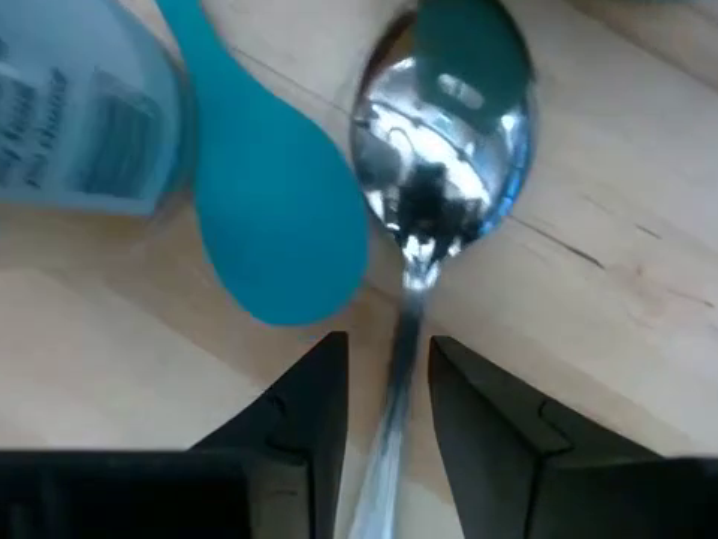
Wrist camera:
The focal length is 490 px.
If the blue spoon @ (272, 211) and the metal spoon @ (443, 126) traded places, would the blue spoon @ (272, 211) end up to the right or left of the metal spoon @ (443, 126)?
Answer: right
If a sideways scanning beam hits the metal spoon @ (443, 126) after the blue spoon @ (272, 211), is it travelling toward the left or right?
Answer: right
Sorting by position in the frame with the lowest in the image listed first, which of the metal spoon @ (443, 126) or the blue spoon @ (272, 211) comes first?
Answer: the blue spoon
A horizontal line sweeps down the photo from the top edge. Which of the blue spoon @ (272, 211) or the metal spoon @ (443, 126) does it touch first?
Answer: the metal spoon
